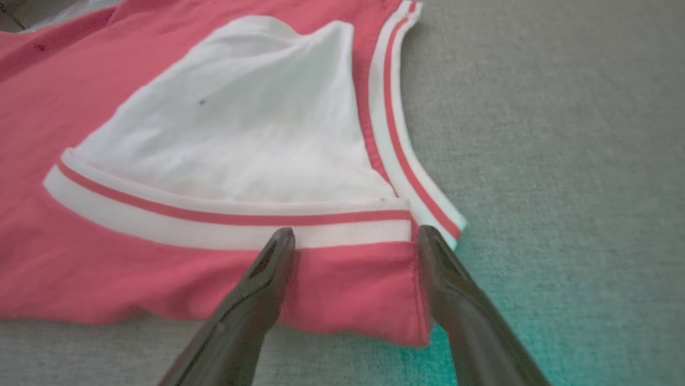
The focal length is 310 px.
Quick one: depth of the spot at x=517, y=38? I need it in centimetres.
16.4 centimetres.

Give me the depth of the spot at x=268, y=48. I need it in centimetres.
14.1 centimetres.

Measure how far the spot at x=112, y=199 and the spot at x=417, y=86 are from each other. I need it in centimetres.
14.0 centimetres.

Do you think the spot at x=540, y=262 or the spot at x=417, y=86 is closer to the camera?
The spot at x=540, y=262.

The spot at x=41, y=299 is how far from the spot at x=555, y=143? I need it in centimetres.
21.1 centimetres.

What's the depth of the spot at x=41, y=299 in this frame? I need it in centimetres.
11.2 centimetres.

